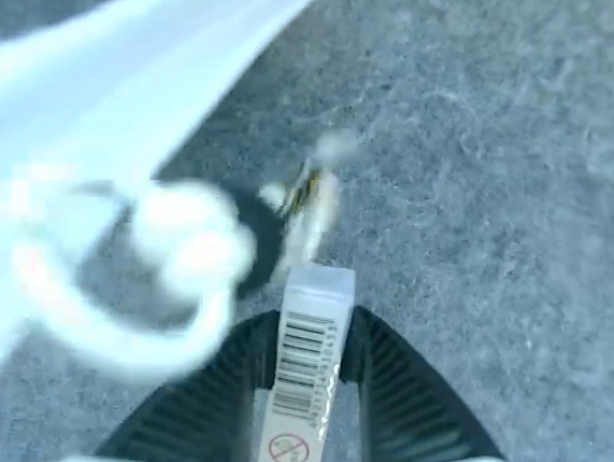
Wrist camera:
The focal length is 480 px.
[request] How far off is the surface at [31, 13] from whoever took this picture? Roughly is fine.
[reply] Roughly 23cm from the viewpoint.
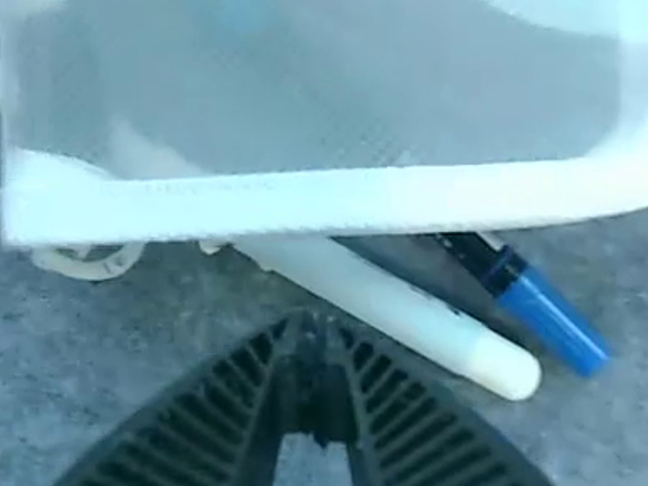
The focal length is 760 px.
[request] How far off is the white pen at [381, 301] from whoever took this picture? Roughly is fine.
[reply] Roughly 16cm from the viewpoint.
